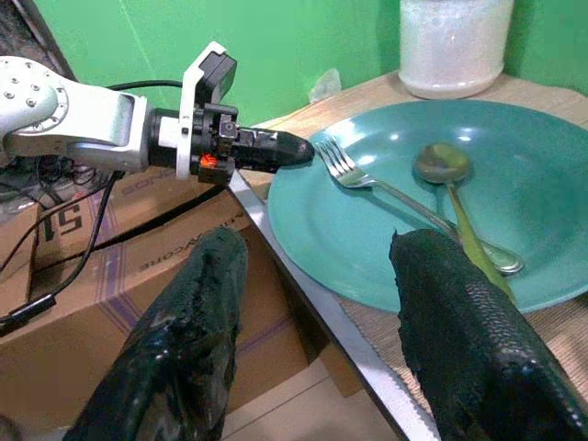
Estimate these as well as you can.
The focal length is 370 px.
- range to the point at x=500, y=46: 37.7 centimeters.
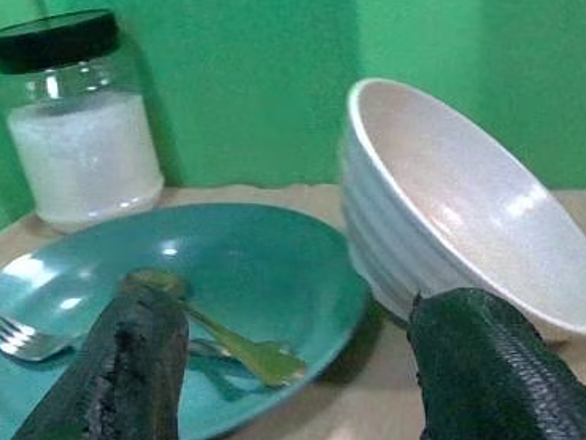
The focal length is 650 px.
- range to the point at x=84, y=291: 40.7 centimeters.
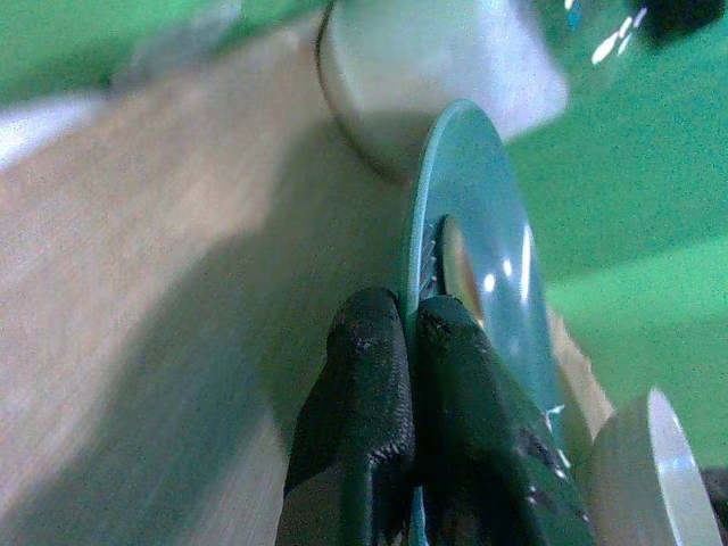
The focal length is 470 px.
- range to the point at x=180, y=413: 12.9 centimeters.
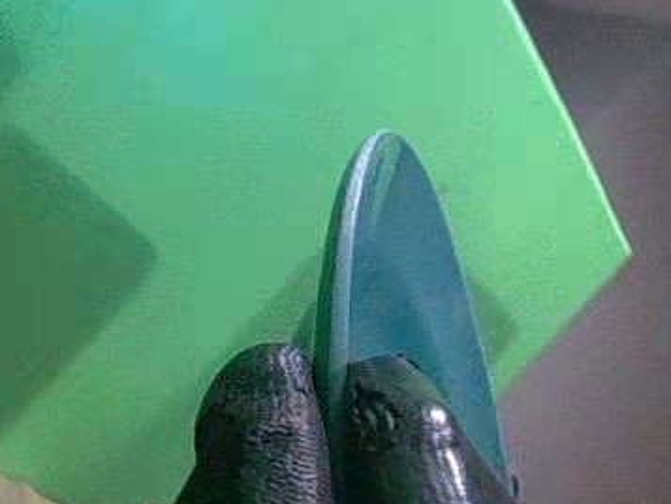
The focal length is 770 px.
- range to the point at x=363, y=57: 50.1 centimeters.
